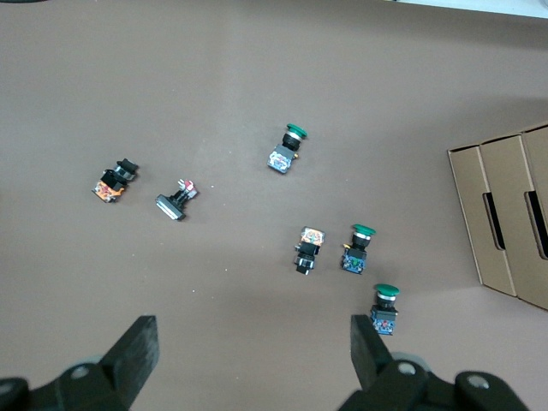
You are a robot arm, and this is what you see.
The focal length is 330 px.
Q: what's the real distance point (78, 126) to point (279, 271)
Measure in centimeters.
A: 43.0 cm.
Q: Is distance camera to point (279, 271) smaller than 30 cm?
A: No.
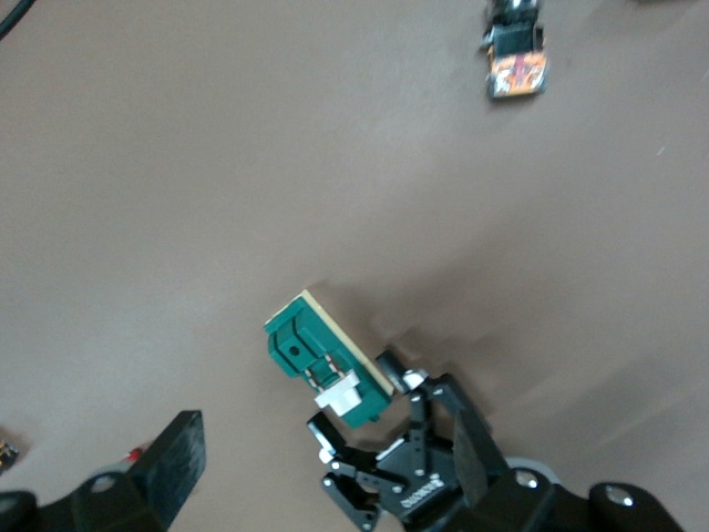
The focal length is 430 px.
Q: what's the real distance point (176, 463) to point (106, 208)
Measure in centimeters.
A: 32.8 cm.
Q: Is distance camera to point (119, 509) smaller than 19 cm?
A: Yes.
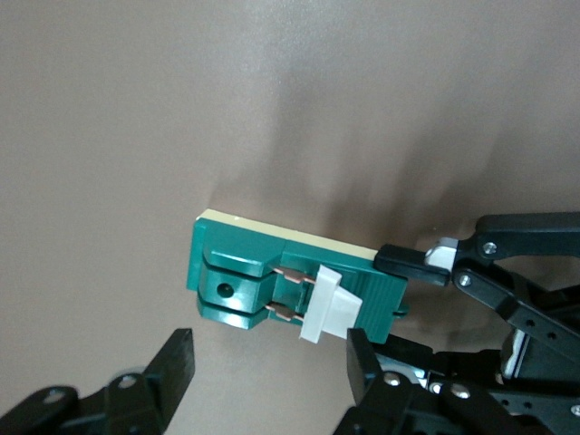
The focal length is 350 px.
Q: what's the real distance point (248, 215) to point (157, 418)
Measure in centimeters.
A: 13.2 cm.
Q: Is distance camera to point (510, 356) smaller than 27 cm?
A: Yes.
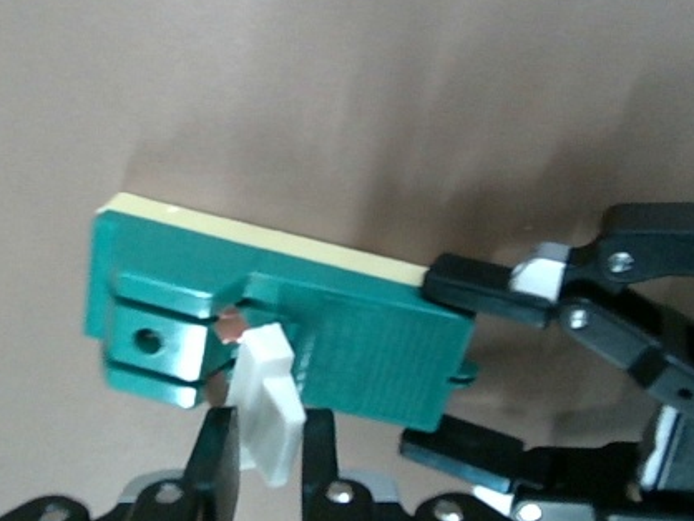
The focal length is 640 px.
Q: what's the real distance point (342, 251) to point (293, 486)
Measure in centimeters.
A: 10.4 cm.
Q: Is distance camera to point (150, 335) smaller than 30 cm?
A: Yes.
